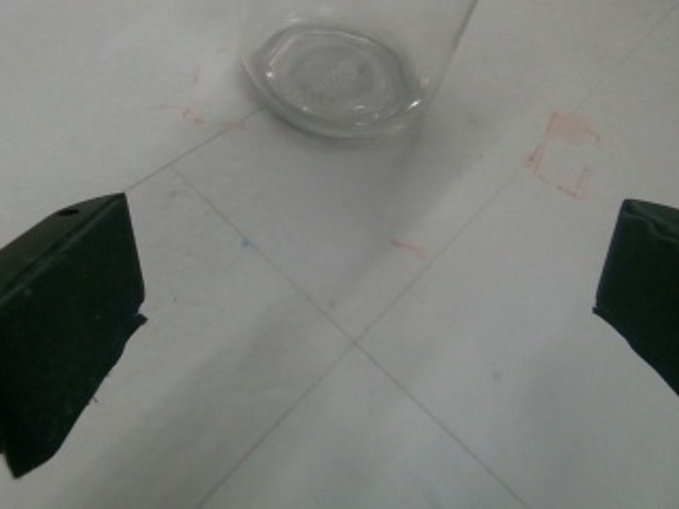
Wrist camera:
How far does the surface at (x=552, y=365) lie from the point of view of this shot? 15.4 cm
Judging by depth only, is the surface at (x=18, y=232) nearer to the viewer than the surface at (x=56, y=92)? yes
How far from the camera would you say the surface at (x=586, y=346) is? 16.0 cm
